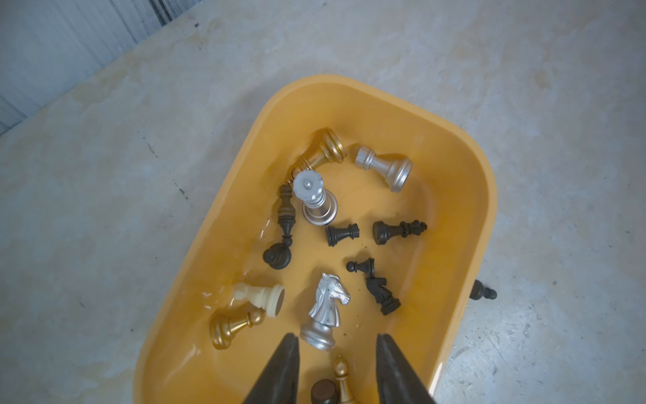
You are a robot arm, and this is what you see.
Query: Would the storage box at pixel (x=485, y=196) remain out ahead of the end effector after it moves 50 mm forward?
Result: Yes
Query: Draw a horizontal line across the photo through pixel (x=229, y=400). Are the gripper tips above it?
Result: Yes
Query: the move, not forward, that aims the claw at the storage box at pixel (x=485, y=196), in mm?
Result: right by 98, up by 31
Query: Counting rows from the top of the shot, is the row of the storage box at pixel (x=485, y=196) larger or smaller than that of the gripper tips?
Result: Smaller
